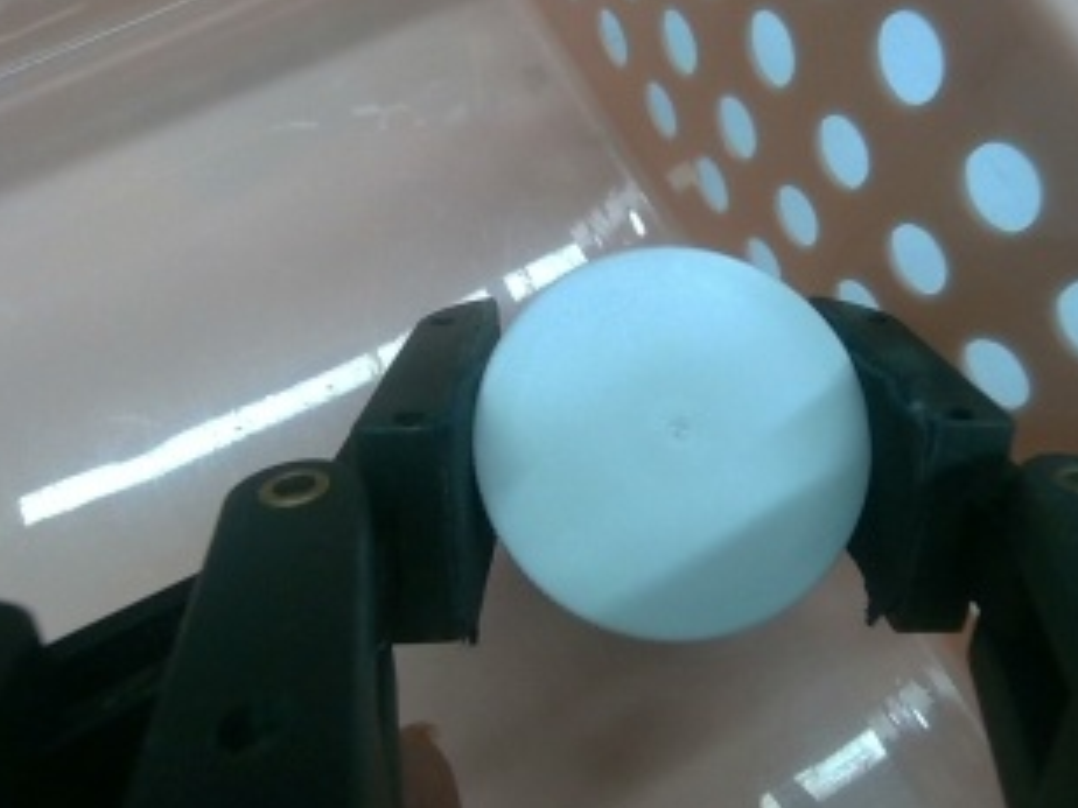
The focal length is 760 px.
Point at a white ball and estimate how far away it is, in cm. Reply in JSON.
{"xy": [670, 431], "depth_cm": 7.3}
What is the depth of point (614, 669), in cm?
12.4
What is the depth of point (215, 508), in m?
0.12
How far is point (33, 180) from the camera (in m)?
0.13
